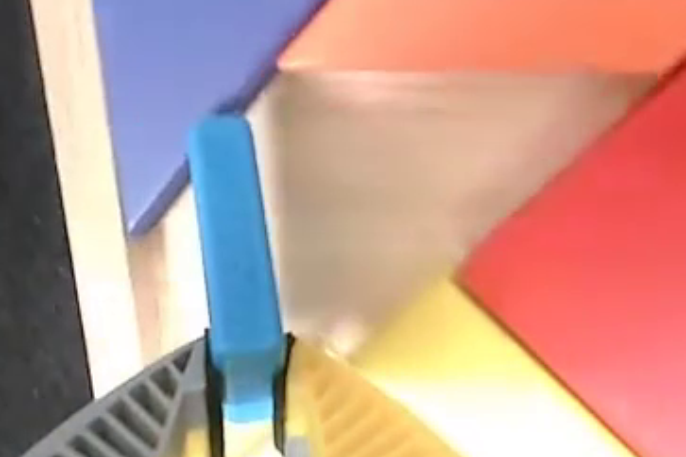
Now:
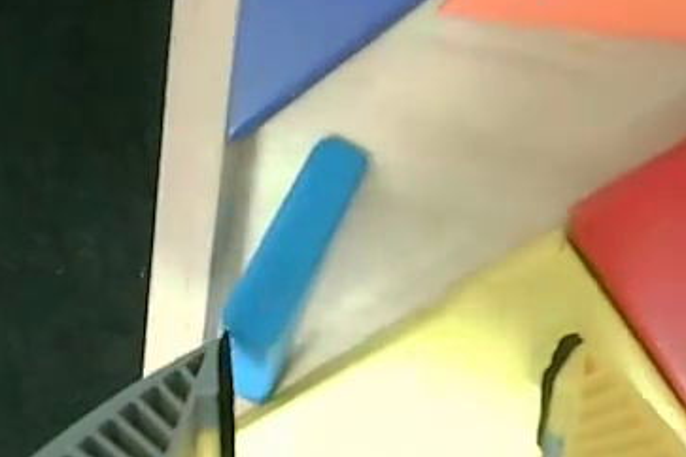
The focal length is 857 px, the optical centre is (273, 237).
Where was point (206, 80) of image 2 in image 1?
[106, 191]
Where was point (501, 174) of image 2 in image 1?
[392, 226]
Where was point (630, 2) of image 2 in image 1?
[455, 39]
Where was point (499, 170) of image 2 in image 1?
[390, 222]
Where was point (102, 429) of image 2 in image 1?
on the gripper
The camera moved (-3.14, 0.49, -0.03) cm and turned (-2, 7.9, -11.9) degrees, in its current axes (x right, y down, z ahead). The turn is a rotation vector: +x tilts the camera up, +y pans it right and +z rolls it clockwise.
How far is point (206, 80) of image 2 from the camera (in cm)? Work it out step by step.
Match in image 1: (106, 191)
Lens distortion: small
Corrected for the turn = (106, 191) rotated by (2, -7.9, 11.9) degrees = (-4, 111)
Parallax in x = -4 - 206 = -210 px
Pixels from centre = -4 - 273 = -277 px
Depth = (focal length × move right - pixels from centre × move ahead) / parallax = (857 × (-3.14) - (-277) × (-0.03)) / (-210) = (-2690.98 - 8.31) / (-210) = -2699.29 / (-210) = 12.9 cm
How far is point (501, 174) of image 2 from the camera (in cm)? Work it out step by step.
Match in image 1: (392, 226)
Lens distortion: small
Corrected for the turn = (392, 226) rotated by (2, -7.9, 11.9) degrees = (277, 209)
Parallax in x = 277 - 501 = -224 px
Pixels from centre = 277 - 273 = 4 px
Depth = (focal length × move right - pixels from centre × move ahead) / parallax = (857 × (-3.14) - 4 × (-0.03)) / (-224) = (-2690.98 - (-0.12)) / (-224) = -2690.86 / (-224) = 12.0 cm
